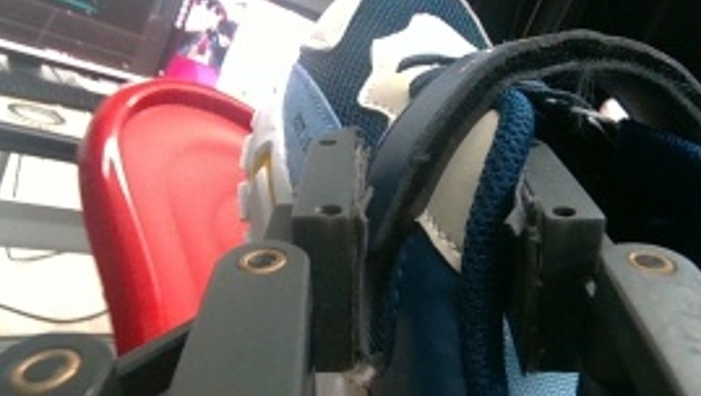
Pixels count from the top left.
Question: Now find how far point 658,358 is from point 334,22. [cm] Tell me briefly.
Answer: From point 334,22 to point 658,358 it is 14.0 cm.

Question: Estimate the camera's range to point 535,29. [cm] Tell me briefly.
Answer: Looking through the camera, point 535,29 is about 146.5 cm away.

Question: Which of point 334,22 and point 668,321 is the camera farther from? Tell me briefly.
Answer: Between point 334,22 and point 668,321, the object deeper in the scene is point 334,22.

